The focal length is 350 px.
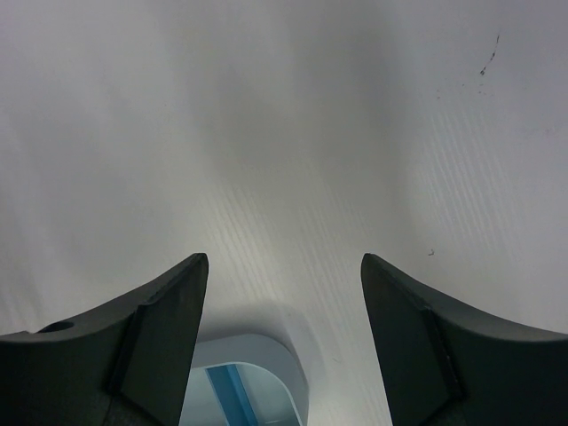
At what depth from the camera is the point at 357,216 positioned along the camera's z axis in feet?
0.803

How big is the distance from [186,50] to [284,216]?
0.132m

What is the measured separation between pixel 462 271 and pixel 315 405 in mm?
165

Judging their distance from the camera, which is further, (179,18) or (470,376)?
(179,18)

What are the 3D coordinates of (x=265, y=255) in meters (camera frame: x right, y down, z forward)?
(-0.016, 0.029, 0.263)

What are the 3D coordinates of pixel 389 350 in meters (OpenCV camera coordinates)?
(0.033, 0.043, 0.113)

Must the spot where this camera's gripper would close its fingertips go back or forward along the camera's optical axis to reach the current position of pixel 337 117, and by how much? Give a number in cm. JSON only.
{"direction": "forward", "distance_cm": 8.0}

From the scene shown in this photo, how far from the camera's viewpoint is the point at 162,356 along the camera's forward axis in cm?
9.7

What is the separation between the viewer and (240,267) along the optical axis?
269mm

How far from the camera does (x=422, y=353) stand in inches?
3.36

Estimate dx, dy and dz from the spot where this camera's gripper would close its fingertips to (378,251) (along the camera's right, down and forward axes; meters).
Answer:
(0.067, 0.006, 0.100)

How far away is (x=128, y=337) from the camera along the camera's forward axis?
7.6 centimetres

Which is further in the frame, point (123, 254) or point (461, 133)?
point (123, 254)

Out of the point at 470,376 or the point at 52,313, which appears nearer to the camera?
the point at 470,376

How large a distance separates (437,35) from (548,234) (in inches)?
5.81

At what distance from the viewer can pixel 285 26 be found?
219mm

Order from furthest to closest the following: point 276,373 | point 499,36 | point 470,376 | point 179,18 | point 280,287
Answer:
point 280,287, point 276,373, point 179,18, point 499,36, point 470,376

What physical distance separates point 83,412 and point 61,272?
28.2 centimetres

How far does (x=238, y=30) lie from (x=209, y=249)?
156 mm

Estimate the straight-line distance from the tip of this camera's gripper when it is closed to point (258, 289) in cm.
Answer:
13.0

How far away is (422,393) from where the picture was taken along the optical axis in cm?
8.5

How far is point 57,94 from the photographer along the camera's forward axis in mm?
255

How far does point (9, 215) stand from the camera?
290 millimetres

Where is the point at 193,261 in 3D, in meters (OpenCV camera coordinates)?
(-0.036, 0.017, 0.133)

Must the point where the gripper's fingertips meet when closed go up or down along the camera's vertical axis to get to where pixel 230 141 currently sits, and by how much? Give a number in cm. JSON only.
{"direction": "up", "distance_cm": 7.2}

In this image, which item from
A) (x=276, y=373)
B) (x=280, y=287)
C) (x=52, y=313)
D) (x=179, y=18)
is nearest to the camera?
(x=179, y=18)

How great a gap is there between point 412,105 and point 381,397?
0.744 feet
